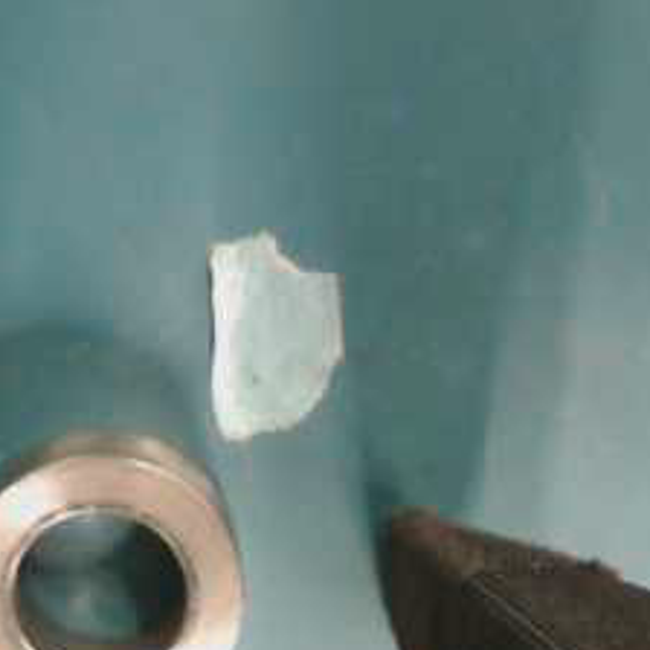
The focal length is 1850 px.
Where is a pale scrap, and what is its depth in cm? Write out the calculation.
Pixel: (271, 332)
Opposite edges: (274, 236), (278, 430)
Size in pixels = √((278 − 274)² + (430 − 236)²) = 194 px
Physical size ≈ 1.8 cm
Distance = focal length × physical size / size in pixels = 1850 × 1.8 / 194 = 17.2 cm
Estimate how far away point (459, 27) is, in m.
0.159
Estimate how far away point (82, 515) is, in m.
0.167
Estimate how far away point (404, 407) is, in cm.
16.7
